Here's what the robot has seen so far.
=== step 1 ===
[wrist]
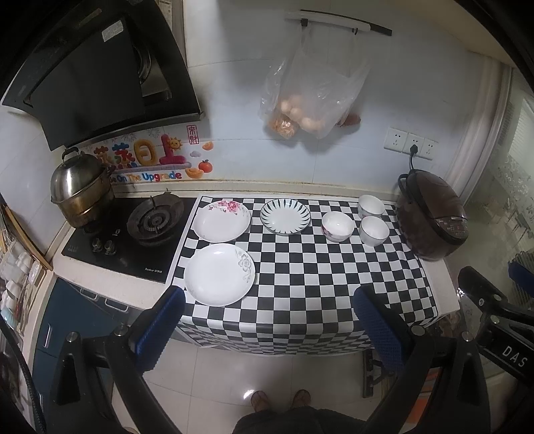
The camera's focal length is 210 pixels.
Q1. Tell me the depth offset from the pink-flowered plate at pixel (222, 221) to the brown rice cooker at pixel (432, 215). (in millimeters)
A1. about -260 millimetres

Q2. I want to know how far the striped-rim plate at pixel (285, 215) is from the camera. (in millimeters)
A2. about 781 millimetres

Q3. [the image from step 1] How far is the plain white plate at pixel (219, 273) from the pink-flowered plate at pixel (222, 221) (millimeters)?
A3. about 226 millimetres

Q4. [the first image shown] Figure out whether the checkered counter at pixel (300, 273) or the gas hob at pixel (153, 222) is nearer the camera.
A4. the checkered counter

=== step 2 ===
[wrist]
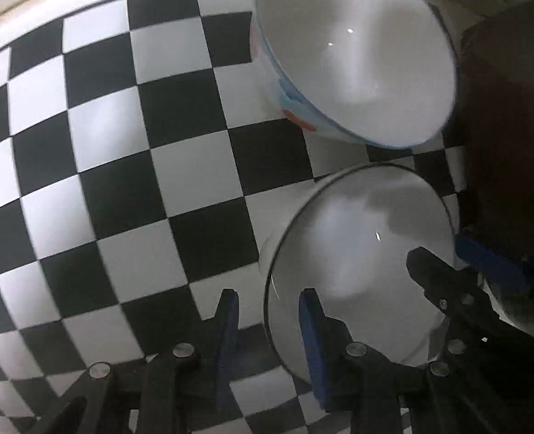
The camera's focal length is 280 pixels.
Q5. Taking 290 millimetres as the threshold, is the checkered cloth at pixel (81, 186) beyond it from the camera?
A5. no

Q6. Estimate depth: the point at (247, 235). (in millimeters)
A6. about 157 millimetres

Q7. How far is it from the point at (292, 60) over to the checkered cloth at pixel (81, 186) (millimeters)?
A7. about 140 millimetres

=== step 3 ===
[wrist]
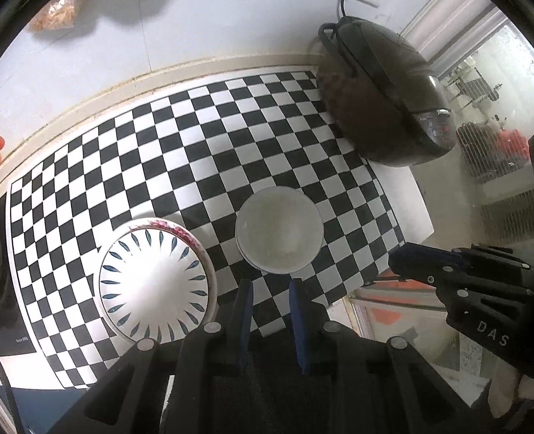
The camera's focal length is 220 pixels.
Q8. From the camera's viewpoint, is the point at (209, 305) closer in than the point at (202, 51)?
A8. yes

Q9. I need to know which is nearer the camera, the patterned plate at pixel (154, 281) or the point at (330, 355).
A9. the point at (330, 355)

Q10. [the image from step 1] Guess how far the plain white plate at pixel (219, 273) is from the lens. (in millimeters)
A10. about 611 millimetres

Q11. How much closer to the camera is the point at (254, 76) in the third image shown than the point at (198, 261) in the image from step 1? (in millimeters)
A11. 187 millimetres

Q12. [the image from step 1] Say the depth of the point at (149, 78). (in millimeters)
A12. about 441 millimetres

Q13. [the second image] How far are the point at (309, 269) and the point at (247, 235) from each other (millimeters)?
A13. about 42 millimetres

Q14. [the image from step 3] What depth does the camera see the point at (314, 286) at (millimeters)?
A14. about 357 millimetres

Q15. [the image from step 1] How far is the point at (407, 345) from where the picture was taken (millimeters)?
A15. about 60 millimetres

